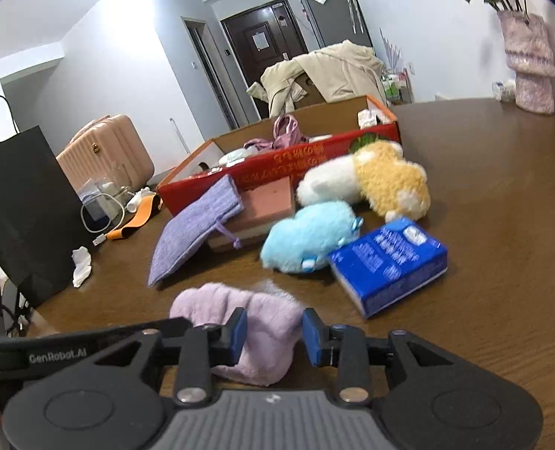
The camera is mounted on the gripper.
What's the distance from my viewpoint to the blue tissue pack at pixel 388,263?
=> Estimated at 17.3 centimetres.
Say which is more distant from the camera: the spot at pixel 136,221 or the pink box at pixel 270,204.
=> The spot at pixel 136,221, it's more distant.
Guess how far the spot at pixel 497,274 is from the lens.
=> Close to 15.4 centimetres.
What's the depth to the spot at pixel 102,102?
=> Maybe 256.8 centimetres.
